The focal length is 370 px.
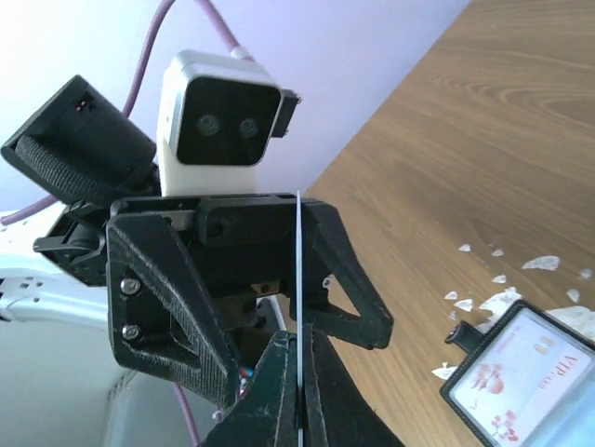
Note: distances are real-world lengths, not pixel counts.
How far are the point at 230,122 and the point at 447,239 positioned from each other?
0.303 m

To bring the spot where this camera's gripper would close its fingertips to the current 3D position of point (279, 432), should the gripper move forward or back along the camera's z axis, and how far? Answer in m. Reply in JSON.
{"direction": "back", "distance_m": 0.042}

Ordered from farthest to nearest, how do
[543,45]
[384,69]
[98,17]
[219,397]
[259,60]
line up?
1. [384,69]
2. [259,60]
3. [98,17]
4. [543,45]
5. [219,397]

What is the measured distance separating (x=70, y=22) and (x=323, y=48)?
0.380 metres

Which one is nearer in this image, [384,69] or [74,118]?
[74,118]

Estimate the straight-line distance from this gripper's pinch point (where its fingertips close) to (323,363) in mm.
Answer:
25

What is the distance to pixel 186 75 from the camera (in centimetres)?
14.0

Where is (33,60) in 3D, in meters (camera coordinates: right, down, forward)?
(-0.381, -0.236, 0.515)

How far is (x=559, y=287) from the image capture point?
0.931 ft

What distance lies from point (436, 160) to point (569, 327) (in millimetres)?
254

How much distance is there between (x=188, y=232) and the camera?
174 millimetres

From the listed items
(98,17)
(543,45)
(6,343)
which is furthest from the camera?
(6,343)

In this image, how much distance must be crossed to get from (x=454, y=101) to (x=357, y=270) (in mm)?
430

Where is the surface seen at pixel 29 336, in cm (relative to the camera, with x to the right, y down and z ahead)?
(-57.9, 23.9, 77.2)

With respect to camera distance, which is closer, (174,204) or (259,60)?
(174,204)

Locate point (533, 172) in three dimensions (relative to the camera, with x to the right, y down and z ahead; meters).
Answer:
(0.228, -0.051, 0.351)

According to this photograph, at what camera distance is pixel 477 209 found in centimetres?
37.8

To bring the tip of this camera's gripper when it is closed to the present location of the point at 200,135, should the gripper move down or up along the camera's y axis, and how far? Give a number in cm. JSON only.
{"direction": "up", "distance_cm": 7.1}

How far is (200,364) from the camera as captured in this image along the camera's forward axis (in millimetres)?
114

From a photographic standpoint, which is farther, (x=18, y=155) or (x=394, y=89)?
(x=394, y=89)

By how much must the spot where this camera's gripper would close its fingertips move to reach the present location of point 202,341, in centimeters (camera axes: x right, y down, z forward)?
(-3.0, 0.3, 1.6)

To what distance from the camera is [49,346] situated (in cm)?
79.5

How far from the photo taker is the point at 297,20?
589mm

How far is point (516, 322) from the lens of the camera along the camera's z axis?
28.6 centimetres

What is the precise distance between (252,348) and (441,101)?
0.428 m

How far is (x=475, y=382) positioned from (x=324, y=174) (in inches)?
17.46

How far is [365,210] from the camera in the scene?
0.519m
